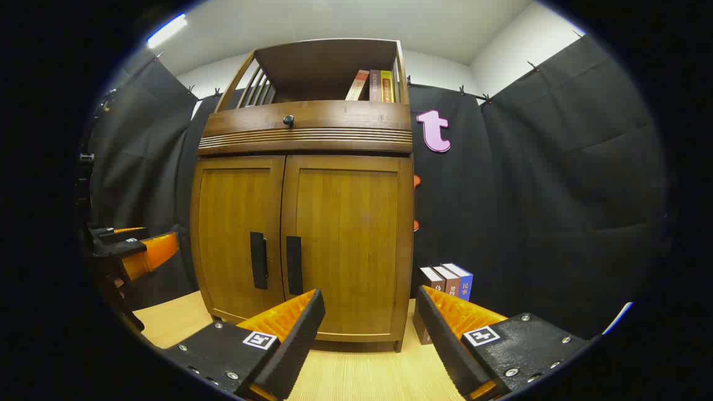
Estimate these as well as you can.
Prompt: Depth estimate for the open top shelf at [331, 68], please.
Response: Its depth is about 67.8 cm.

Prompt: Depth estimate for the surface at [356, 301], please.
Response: Its depth is about 40.2 cm.

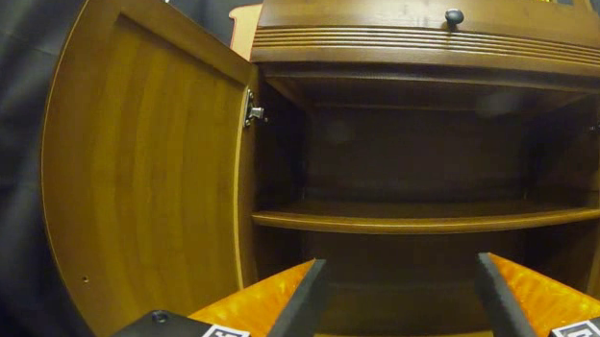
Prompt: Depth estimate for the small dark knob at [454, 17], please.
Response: Its depth is about 32.8 cm.

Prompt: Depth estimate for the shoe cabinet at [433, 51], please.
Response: Its depth is about 35.1 cm.

